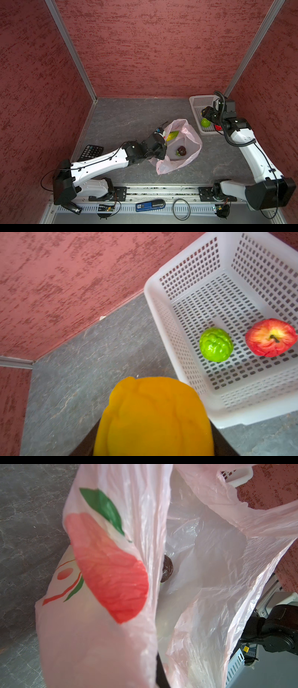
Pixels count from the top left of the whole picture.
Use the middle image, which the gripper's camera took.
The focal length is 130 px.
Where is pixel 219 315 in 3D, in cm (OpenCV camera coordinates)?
(18.7, -7.1, 32.7)

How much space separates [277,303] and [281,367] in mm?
126

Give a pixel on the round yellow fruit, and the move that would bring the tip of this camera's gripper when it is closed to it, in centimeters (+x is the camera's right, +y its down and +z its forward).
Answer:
(154, 416), offset (0.2, -1.2, -2.8)

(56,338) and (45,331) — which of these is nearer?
(45,331)

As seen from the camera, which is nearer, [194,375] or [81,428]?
[81,428]

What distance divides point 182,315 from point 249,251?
0.647 feet

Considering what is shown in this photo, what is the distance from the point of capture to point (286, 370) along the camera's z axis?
0.238m

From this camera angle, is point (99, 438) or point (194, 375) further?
point (194, 375)

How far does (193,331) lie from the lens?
352 millimetres

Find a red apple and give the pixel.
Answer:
(271, 337)

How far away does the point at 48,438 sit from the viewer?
1.686 ft

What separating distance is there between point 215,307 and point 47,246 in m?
0.460

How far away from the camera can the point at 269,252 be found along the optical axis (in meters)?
0.235

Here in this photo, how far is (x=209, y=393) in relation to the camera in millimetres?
285

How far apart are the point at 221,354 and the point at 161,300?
21.5 centimetres

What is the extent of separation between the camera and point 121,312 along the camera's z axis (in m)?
0.514

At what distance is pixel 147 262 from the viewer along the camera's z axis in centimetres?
41.8

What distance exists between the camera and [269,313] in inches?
10.91

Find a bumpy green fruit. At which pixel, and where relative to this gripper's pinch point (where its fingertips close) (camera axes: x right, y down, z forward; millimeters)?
(216, 344), offset (136, -47, 157)

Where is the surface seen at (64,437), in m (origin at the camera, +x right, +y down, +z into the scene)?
(-0.312, 0.321, 0.475)
